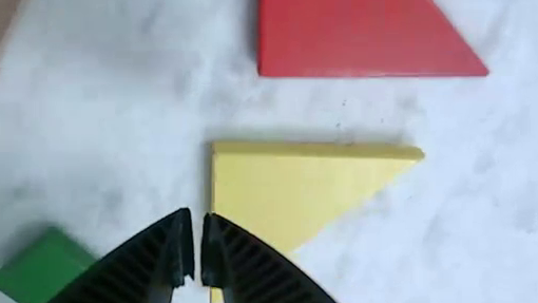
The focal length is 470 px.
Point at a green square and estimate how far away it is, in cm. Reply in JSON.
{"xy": [42, 270], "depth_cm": 17.0}
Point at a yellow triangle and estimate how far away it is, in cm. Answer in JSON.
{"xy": [296, 196], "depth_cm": 15.6}
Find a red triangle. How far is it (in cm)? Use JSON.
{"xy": [343, 12], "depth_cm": 13.0}
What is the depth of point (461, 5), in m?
0.137
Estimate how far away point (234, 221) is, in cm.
16.1
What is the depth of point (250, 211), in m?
0.159
